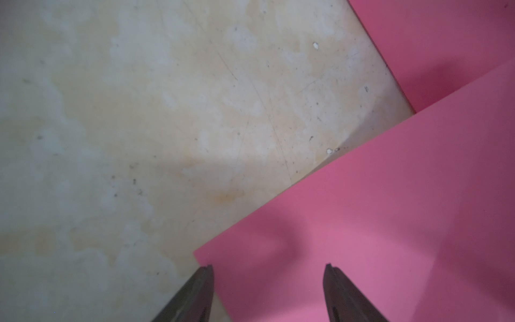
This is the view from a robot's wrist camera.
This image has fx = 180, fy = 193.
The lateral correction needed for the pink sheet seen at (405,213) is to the right.
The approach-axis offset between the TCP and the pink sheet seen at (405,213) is 3.3 centimeters.
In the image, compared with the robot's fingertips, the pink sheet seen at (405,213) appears higher.
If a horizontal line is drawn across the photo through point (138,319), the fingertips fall above it.
